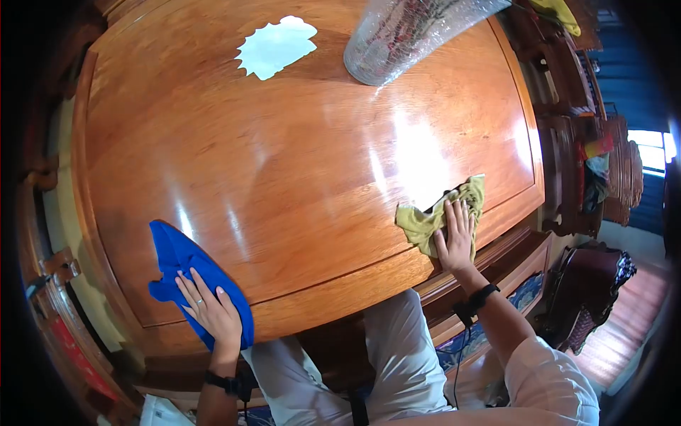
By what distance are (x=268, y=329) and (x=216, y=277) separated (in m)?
0.153

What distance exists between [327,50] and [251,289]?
47.7 cm

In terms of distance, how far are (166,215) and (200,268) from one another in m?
0.120

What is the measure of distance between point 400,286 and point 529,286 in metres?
0.821

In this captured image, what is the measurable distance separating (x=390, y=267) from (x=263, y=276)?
0.252 m

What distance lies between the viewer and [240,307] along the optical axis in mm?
350

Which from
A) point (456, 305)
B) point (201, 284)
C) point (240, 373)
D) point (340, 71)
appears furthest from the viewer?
point (240, 373)

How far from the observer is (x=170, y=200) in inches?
11.87

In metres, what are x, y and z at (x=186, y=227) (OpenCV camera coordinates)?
(-0.291, 0.029, 0.315)

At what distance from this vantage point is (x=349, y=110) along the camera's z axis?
36.4 centimetres

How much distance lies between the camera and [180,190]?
30.5 cm

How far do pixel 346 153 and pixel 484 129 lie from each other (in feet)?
1.264

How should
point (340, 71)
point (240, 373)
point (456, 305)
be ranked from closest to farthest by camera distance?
point (340, 71) → point (456, 305) → point (240, 373)

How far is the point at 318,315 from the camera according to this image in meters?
0.408

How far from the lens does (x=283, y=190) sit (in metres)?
0.355

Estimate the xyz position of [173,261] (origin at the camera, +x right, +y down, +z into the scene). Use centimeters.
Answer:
(-32.8, 9.5, 30.7)

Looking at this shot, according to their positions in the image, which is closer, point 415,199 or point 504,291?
point 415,199

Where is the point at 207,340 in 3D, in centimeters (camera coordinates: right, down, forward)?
(-30.2, 28.0, 33.8)

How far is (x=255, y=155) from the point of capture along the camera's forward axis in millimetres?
335

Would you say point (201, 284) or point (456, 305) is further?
point (456, 305)

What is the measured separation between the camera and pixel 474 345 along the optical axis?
2.174 ft

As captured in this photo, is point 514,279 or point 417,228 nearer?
point 417,228

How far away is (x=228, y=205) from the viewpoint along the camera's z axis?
0.335 metres
